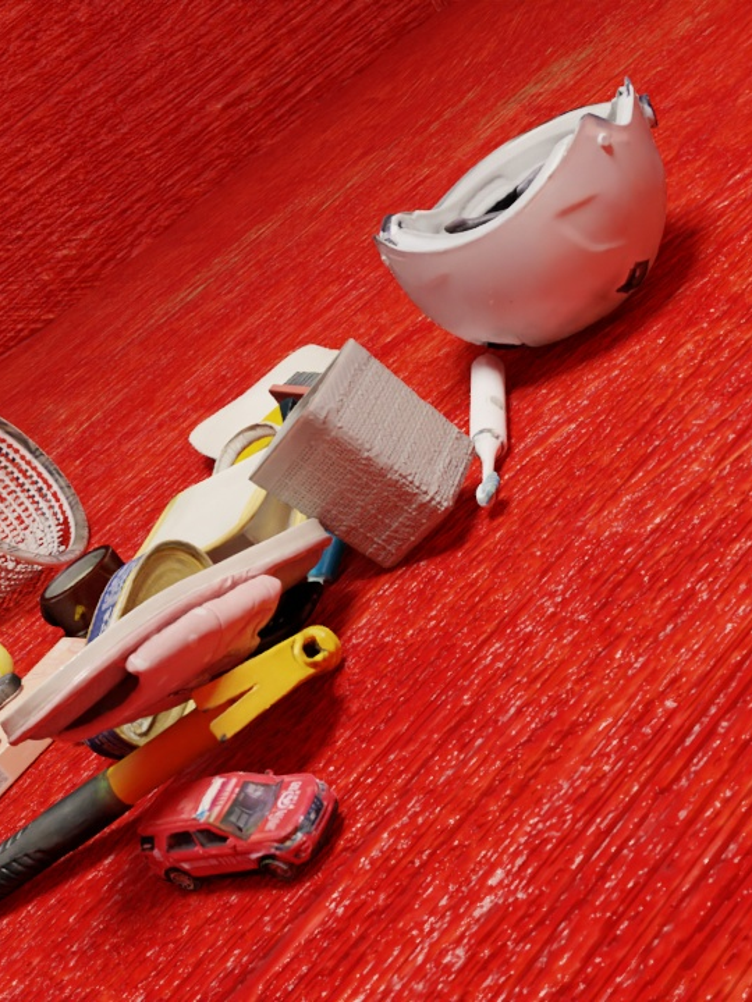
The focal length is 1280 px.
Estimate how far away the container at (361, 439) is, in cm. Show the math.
Endpoints: (298, 405), (448, 515)
Real size ≈ 12.3 cm
Size in the image = sqrt((448 - 298)^2 + (515 - 405)^2) = 186 px
Distance from the camera = focal length * real size / size in the image = 1280 * 12.3 / 186 = 84.6 cm
